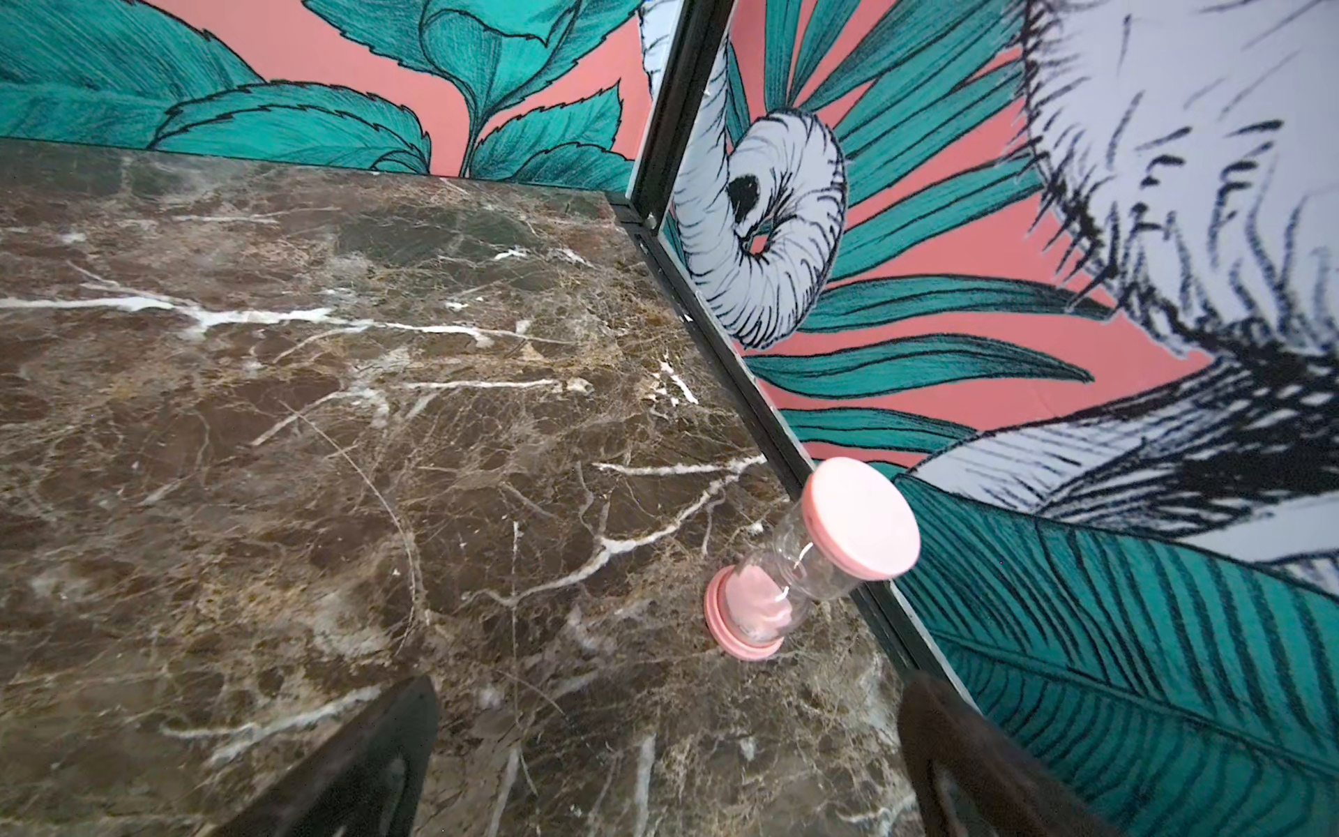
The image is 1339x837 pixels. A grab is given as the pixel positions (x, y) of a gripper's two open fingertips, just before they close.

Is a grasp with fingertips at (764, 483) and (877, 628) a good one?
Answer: Yes

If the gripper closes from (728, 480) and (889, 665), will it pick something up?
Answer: Yes

